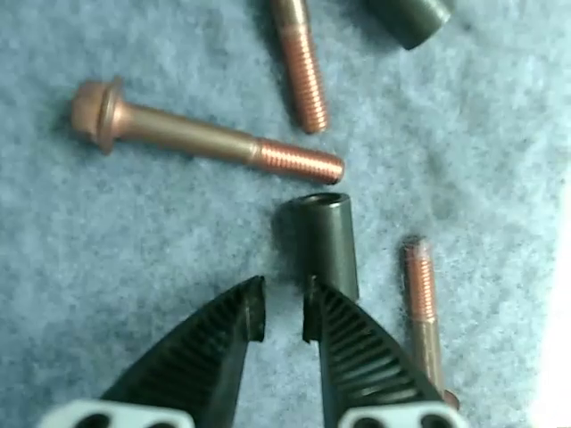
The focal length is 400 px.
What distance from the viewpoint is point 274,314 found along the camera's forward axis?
137 millimetres

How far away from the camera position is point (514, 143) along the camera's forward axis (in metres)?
0.143

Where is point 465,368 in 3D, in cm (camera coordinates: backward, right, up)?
(-16.3, 6.8, -6.2)

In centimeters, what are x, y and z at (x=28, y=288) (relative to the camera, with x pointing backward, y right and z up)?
(-11.6, -7.7, -2.1)

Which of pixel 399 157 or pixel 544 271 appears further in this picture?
pixel 544 271

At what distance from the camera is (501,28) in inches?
5.18

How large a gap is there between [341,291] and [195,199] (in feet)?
0.172

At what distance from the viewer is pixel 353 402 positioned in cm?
7.9

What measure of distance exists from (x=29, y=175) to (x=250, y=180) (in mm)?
60

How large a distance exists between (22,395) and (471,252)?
0.157 metres

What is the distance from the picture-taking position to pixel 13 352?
0.391 ft

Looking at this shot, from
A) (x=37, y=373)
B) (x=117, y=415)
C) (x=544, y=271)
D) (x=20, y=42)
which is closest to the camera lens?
(x=117, y=415)

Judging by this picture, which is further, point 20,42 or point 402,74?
point 402,74

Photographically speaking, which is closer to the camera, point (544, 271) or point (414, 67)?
point (414, 67)

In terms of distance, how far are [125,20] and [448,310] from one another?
0.144 m

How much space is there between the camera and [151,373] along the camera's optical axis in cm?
8.4

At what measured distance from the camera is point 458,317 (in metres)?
0.156

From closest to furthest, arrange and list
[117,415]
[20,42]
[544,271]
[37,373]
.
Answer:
[117,415]
[20,42]
[37,373]
[544,271]

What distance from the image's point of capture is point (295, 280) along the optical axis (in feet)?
0.445

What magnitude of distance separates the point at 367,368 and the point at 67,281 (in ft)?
0.292

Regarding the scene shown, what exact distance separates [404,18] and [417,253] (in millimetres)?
74

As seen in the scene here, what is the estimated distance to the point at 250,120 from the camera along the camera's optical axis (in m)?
0.120

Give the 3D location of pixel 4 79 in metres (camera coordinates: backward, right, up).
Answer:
(-0.103, -0.075, 0.035)
